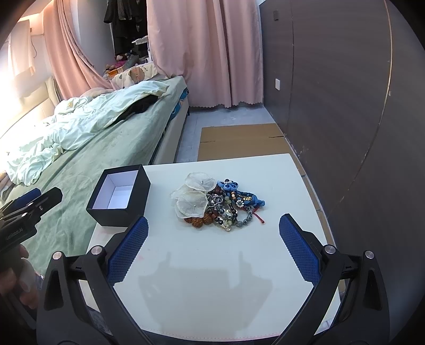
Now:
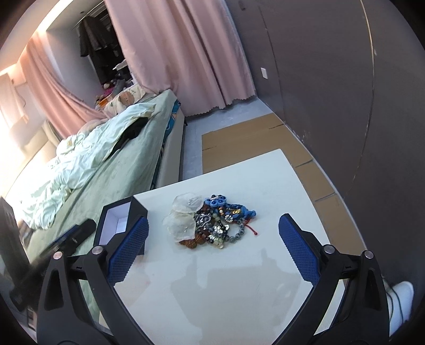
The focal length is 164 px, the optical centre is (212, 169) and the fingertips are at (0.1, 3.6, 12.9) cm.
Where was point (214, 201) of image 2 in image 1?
[228, 185]
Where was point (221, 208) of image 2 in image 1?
[233, 193]
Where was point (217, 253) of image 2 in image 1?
[223, 235]
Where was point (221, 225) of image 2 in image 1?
[232, 209]
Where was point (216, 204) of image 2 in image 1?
[229, 188]
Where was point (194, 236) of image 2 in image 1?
[203, 215]
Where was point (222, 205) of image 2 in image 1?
[234, 190]
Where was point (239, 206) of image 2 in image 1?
[249, 194]
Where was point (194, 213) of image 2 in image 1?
[207, 193]
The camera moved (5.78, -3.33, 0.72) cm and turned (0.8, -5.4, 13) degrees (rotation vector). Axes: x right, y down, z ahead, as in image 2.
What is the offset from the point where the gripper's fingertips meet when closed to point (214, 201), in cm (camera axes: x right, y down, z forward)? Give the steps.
In image 1: (228, 185)
Lens distortion: small
Without the rotation = (228, 185) rotated by (-0.8, 5.4, -13) degrees = (247, 182)
Shift in x = 247 - 214 = 33 px
Pixels from centre = 247 - 212 = 35 px
Depth = (focal length * move right - pixels from centre * move ahead) / shift = (164 * 5.78 - 35 * 0.72) / 33 = (947.92 - 25.2) / 33 = 922.72 / 33 = 28.0 cm
Right of the camera = (x - centre x) * depth / focal length = (214 - 212) * 28.0 / 164 = 0.3 cm
Down from the camera = (y - centre y) * depth / focal length = (201 - 169) * 28.0 / 164 = 5.5 cm
Offset = (right, down, depth) - fingertips = (0.3, 5.5, 28.0) - (0.1, 3.6, 12.9) = (0.2, 1.9, 15.1) cm
If I closed now, would that point be between the fingertips? no
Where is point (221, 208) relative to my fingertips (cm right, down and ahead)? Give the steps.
In image 1: (233, 193)
Lens distortion: small
Without the rotation = (233, 193) rotated by (-0.8, 5.4, -13) degrees = (254, 189)
Shift in x = 254 - 221 = 33 px
Pixels from centre = 254 - 212 = 42 px
Depth = (focal length * move right - pixels from centre * move ahead) / shift = (164 * 5.78 - 42 * 0.72) / 33 = (947.92 - 30.24) / 33 = 917.68 / 33 = 27.8 cm
Right of the camera ≈ 1.5 cm
Down from the camera ≈ 6.8 cm
Offset = (right, down, depth) - fingertips = (1.5, 6.8, 27.8) - (0.1, 3.6, 12.9) = (1.4, 3.2, 14.9) cm
If I closed now, would that point be between the fingertips? no
